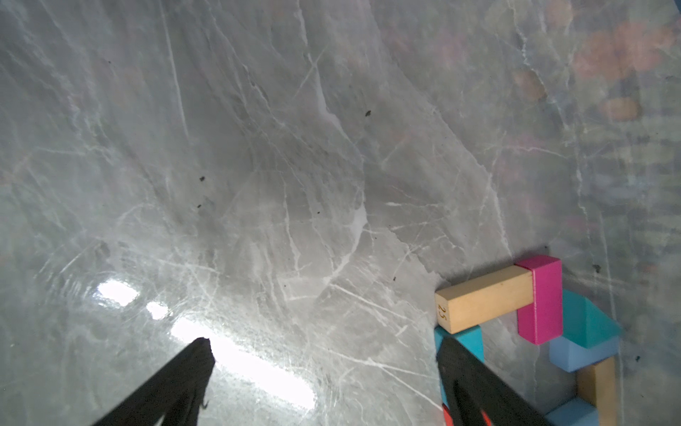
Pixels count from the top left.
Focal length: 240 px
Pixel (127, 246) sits 12.6 centimeters from the camera.
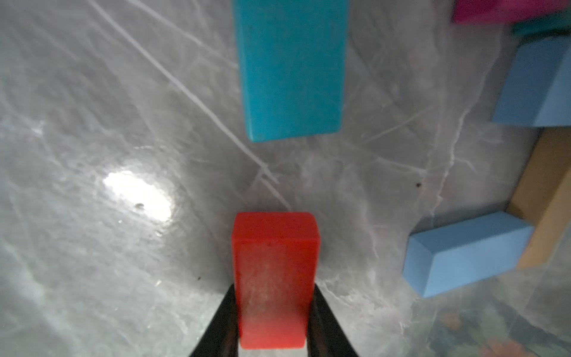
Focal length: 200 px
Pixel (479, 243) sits 9.8 centimeters from the camera.
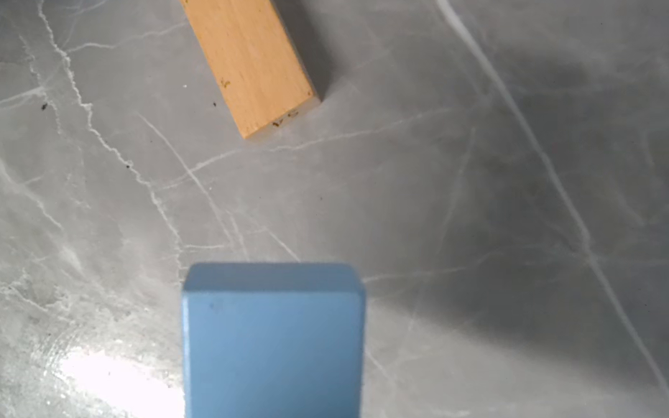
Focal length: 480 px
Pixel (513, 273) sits 15.1 centimeters from the camera.
